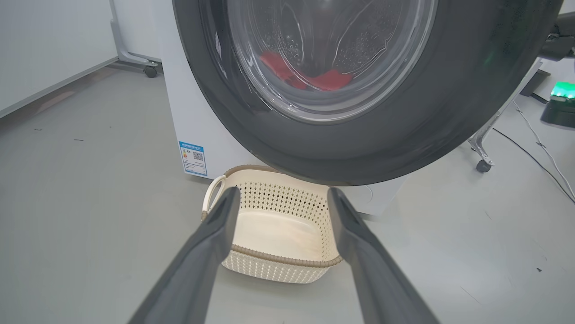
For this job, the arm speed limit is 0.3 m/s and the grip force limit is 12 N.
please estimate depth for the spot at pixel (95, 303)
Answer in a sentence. The camera is 12.8 inches from the spot at pixel (95, 303).
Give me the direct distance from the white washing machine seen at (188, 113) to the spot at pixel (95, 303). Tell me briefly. About 13.8 inches apart.
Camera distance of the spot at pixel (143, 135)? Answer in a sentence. It's roughly 23.7 inches from the lens.
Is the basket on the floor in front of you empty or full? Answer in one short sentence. The basket is empty.
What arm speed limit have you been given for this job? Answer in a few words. 0.3 m/s
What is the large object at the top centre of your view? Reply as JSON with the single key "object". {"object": "washing machine"}
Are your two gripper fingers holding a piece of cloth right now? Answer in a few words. No, they are not.
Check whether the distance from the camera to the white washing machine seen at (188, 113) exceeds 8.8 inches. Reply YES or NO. YES
